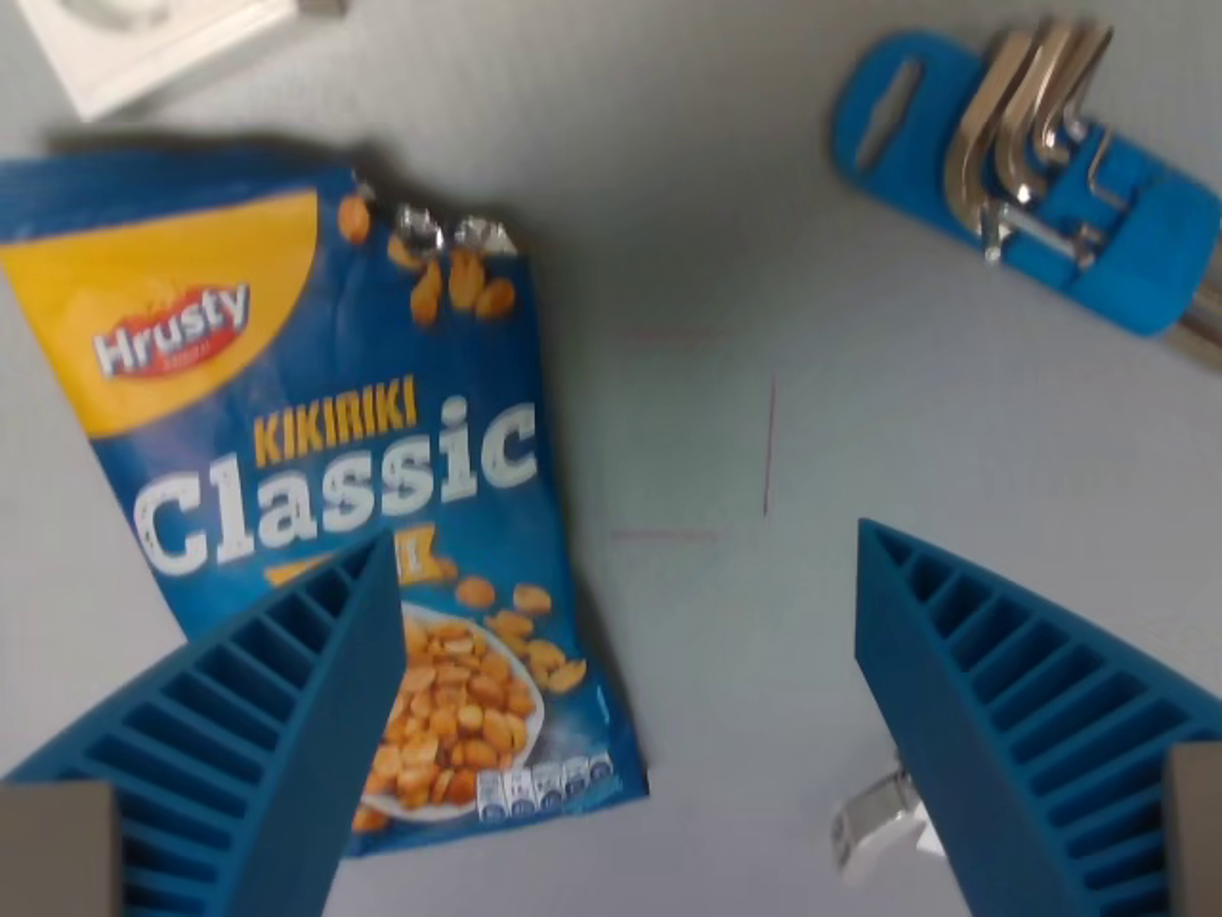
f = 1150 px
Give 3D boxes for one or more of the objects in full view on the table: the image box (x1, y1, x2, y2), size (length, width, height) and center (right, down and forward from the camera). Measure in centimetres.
1. shiny metal part: [995, 21, 1077, 204]; [4.7, 1.6, 1.6]; [11.6, -9.7, 32.3] cm
2. shiny metal part: [981, 199, 1102, 269]; [3.6, 1.3, 4.0]; [11.7, -6.3, 32.3] cm
3. shiny metal part: [943, 31, 1033, 237]; [5.2, 1.4, 1.5]; [10.2, -9.2, 32.5] cm
4. shiny metal part: [831, 770, 924, 883]; [3.8, 1.5, 2.0]; [9.1, 12.6, 40.2] cm

